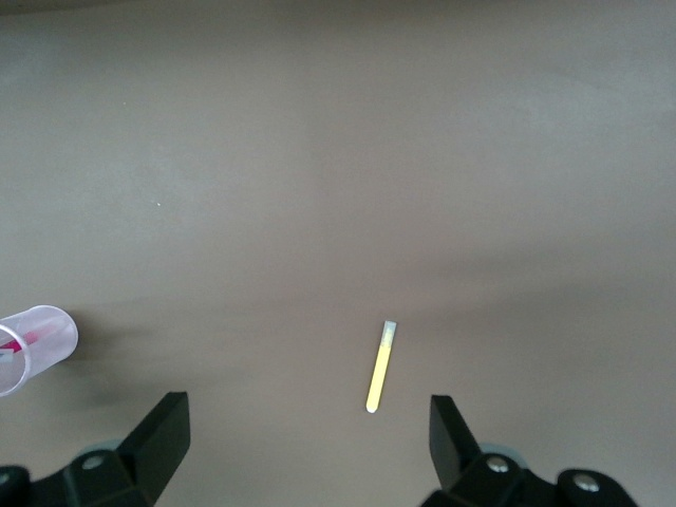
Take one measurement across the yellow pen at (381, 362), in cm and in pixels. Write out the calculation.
Real size ≈ 13.5 cm
Endpoints: (370, 412), (391, 321)
Size in pixels = √((391 − 370)² + (412 − 321)²) = 93 px
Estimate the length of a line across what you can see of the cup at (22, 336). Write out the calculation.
Real size ≈ 7.5 cm
Endpoints: (10, 317), (44, 370)
Size in pixels = √((44 − 10)² + (370 − 317)²) = 63 px
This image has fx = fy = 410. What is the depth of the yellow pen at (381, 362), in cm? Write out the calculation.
Depth = focal length × real size ÷ size in pixels = 410 × 13.5 ÷ 93 = 59.5 cm
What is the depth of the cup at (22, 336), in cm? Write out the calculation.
Depth = focal length × real size ÷ size in pixels = 410 × 7.5 ÷ 63 = 48.8 cm
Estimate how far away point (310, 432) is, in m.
0.59
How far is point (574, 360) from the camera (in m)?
0.58
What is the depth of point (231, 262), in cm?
55.6
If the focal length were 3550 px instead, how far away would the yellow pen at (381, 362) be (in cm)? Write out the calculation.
Depth = focal length × real size ÷ size in pixels = 3550 × 13.5 ÷ 93 = 515.3 cm
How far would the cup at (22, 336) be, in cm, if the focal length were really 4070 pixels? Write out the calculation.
Depth = focal length × real size ÷ size in pixels = 4070 × 7.5 ÷ 63 = 484.5 cm
